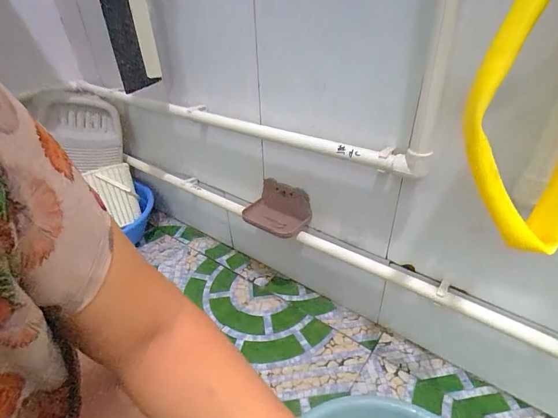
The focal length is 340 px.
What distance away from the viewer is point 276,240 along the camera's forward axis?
850 mm

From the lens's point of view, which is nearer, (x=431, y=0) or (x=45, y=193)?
(x=45, y=193)

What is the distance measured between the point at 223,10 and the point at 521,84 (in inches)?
19.18

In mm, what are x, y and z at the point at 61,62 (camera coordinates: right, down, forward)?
(-608, -411, 938)

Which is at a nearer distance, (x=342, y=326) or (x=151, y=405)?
(x=151, y=405)

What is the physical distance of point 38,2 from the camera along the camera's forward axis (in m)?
0.881

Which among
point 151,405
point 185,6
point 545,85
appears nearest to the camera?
point 151,405

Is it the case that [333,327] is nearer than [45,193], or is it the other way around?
[45,193]

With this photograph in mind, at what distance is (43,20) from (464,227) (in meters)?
1.135

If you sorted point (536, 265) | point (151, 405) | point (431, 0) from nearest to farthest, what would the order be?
1. point (151, 405)
2. point (431, 0)
3. point (536, 265)

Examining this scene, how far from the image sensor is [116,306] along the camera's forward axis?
0.819 ft

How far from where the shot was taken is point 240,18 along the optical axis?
1.847ft

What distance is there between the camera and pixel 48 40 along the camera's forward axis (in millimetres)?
923

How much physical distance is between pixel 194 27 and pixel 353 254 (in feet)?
1.894

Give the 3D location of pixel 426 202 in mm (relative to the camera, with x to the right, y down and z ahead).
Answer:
(243, -11, 552)

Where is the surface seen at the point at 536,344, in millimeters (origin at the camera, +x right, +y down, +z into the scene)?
(378, 200, 493)

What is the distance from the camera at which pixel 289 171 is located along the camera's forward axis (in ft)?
2.280

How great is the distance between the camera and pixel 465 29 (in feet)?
1.401

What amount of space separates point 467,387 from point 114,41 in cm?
94.2

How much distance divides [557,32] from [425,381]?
0.596 metres

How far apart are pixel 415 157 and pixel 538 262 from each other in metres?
0.251

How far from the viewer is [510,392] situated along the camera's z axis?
2.018ft

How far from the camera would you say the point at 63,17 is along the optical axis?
0.874m
